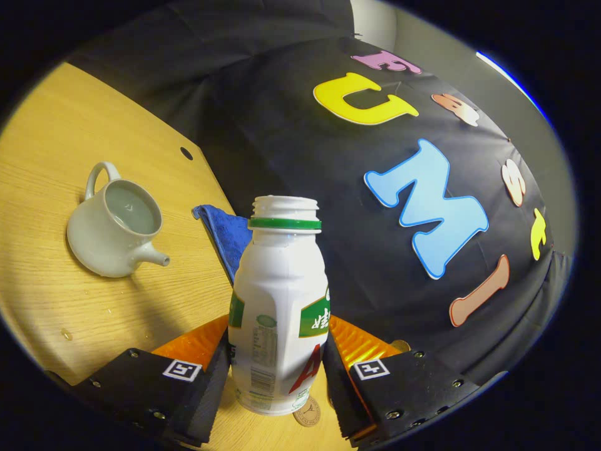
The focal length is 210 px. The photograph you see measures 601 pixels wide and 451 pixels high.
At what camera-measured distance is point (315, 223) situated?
0.315 ft

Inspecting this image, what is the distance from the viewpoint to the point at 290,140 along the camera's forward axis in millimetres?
512

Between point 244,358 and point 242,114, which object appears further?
point 242,114

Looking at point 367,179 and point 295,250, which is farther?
point 367,179

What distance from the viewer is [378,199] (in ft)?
1.491

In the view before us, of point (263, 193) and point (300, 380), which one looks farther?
point (263, 193)

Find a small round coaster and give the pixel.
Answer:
[307,414]

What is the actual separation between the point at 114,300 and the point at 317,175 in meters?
0.493

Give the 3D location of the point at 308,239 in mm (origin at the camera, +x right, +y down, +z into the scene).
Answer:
(4, 8, 96)

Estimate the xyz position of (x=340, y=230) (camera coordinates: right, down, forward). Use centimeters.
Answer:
(9.5, 1.2, 46.6)

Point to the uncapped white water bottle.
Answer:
[279,313]

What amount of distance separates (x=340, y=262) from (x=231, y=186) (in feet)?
1.252

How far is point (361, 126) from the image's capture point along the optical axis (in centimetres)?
48.1

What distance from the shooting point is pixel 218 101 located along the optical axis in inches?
21.86

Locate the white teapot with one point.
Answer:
[114,228]

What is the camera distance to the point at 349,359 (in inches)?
3.00

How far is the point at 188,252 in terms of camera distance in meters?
0.290

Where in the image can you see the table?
(36, 156)

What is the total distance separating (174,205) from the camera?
330 mm

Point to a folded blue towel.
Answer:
(227,228)

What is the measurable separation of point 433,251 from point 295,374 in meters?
0.476

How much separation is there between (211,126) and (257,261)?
0.690 meters
